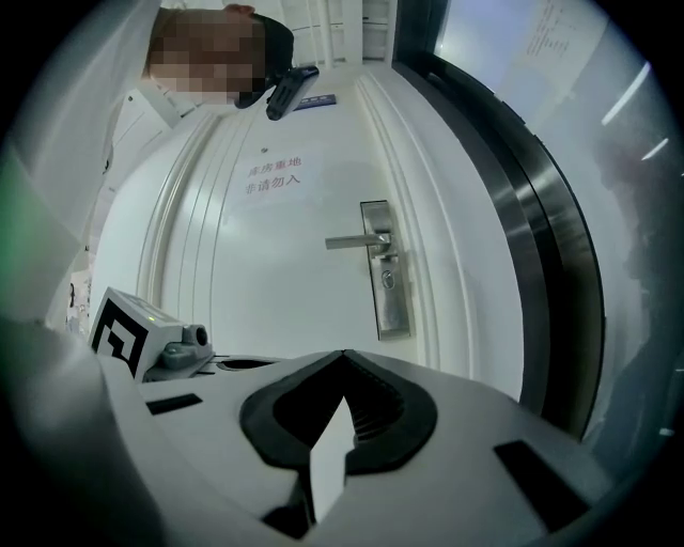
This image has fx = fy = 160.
Q1. Estimate the distance between the camera and the surface at 245,160. In centimeters, please.
A1. Approx. 46.1 cm

Q2. How far away from the viewer does the white door near 279,268 sit in centimeters?
A2. Approx. 37.1 cm

Q3. The surface at 331,185 or the long lock plate near 387,290: which one is nearer the camera?
A3. The long lock plate near 387,290

Q4. Looking at this photo, what's the depth of the silver lever handle near 358,243 in centimeters?
A4. Approx. 30.3 cm

